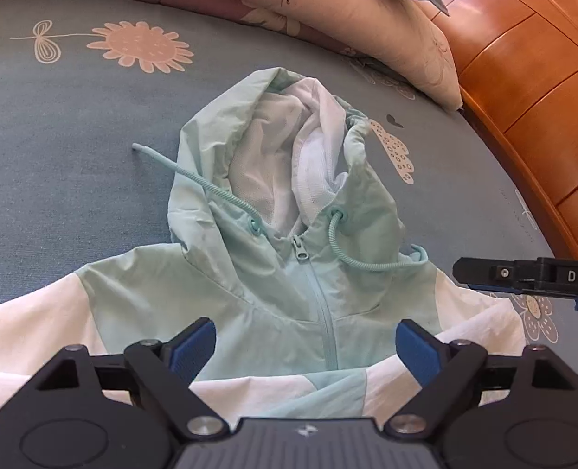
Depth-wise, the point at (x=79, y=74) exceeds the point at (x=25, y=304) by 139 millimeters.
The 3D distance between the point at (x=25, y=304) and the point at (x=336, y=282) comes to 222 millimeters.
The point at (x=543, y=444) is at a depth of 43 millimeters.
The point at (x=79, y=74) and the point at (x=543, y=444) sit about 426 millimeters from each other.
